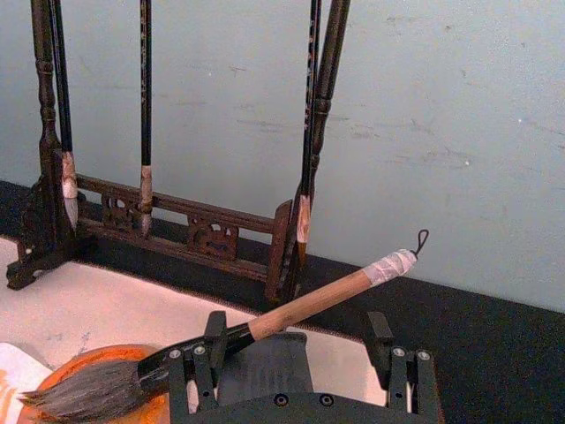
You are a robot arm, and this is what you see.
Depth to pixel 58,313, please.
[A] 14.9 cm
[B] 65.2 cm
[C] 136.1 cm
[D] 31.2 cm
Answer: D
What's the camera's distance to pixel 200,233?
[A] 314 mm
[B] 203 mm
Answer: A
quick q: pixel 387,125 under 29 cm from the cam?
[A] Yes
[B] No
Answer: B
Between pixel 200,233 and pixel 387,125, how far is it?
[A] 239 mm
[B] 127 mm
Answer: A
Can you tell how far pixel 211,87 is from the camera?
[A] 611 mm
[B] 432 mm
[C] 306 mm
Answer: B
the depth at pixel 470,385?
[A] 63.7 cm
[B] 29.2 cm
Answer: B
